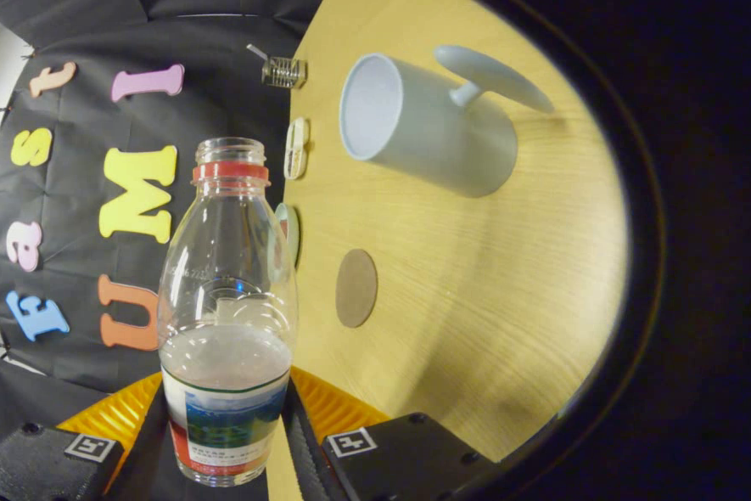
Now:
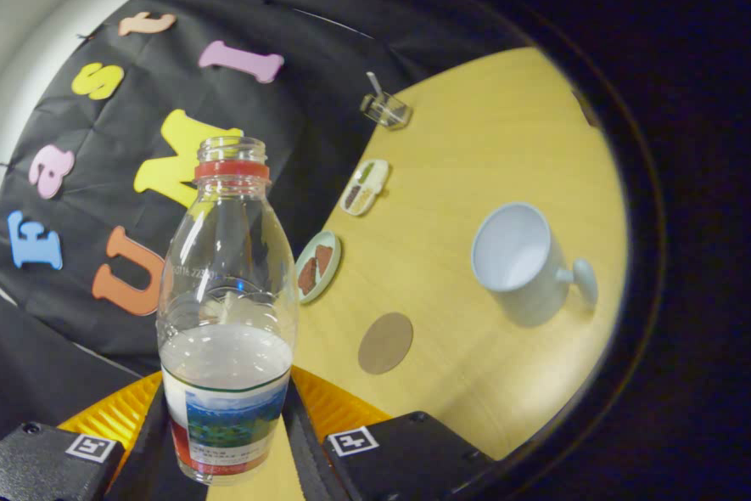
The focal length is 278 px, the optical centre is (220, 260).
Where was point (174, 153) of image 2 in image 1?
[123, 190]
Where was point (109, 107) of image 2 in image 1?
[51, 169]
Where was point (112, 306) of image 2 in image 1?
[125, 349]
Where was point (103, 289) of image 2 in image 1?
[111, 337]
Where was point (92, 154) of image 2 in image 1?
[54, 217]
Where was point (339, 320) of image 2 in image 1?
[314, 283]
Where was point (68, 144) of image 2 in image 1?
[30, 216]
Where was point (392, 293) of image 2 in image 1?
[345, 234]
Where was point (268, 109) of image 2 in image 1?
[189, 116]
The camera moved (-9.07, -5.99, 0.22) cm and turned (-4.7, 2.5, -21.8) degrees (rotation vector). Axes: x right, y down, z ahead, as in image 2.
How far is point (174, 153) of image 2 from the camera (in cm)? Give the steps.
In image 1: (123, 190)
Lens distortion: too large to triangulate
Depth ≈ 87.1 cm
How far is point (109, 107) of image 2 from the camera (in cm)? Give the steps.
In image 1: (51, 169)
Lens distortion: too large to triangulate
Depth ≈ 88.9 cm
